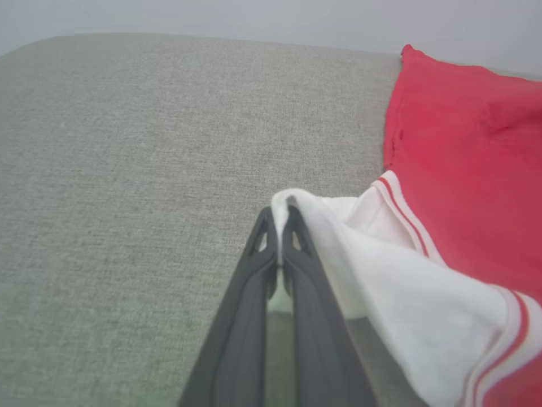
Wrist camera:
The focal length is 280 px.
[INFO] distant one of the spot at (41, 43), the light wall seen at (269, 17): the light wall seen at (269, 17)
